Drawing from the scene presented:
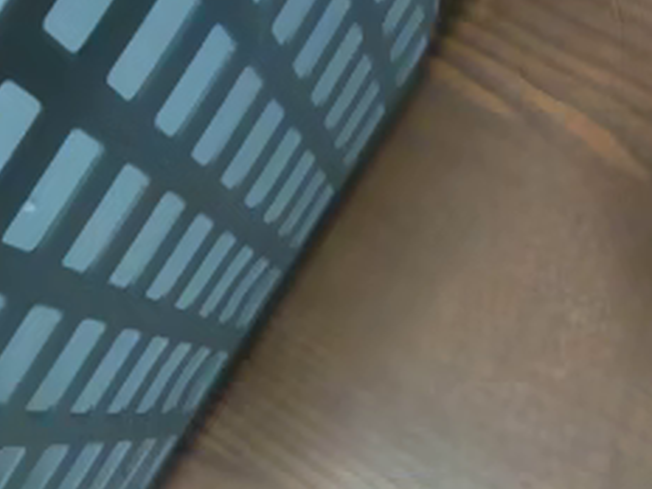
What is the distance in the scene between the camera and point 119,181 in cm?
21.2

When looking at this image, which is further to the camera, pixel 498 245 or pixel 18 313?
pixel 498 245

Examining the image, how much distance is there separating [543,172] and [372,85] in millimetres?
89

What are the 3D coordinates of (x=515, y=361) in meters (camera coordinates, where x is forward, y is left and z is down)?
(0.363, -0.077, 0.047)

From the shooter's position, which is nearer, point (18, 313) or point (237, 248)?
point (18, 313)

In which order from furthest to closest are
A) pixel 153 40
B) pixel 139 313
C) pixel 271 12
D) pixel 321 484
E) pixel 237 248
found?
pixel 321 484 > pixel 237 248 > pixel 139 313 > pixel 271 12 > pixel 153 40

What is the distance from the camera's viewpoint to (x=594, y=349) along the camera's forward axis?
0.356 m

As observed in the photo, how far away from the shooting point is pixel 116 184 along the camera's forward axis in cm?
21.2

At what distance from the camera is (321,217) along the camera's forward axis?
1.220 feet

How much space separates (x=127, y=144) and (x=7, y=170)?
0.038 metres

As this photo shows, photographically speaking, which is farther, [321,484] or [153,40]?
[321,484]

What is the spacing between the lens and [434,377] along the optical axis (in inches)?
14.58

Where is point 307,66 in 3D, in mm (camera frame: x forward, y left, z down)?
(269, 4, -50)

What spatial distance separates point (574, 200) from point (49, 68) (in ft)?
0.833

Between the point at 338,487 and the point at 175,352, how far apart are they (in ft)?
0.341

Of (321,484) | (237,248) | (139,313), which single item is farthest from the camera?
(321,484)

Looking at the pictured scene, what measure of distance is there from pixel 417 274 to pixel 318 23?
5.87 inches

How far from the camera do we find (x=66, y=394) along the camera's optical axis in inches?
9.80

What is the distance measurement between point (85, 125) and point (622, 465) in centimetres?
25.1

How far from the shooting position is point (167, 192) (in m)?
0.234

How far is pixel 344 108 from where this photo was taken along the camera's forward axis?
319 mm

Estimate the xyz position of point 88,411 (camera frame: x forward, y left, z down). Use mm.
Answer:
(272, 68, 49)

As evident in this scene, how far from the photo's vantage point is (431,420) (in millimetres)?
367
